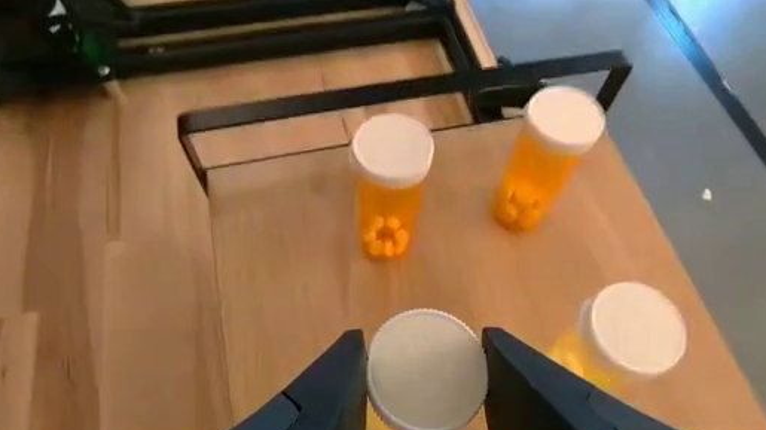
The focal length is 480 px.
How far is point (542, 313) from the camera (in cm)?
19.4
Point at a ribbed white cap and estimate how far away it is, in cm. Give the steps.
Location: (565, 118)
Opposite edges: (534, 93), (595, 142)
Size in the image = √((595 − 534)² + (142 − 93)²) = 78 px
True size ≈ 2.7 cm
Distance = focal length × true size ÷ size in the image = 480 × 2.7 ÷ 78 = 16.6 cm
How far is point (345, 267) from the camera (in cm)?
20.1
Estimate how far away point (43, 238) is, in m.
0.364
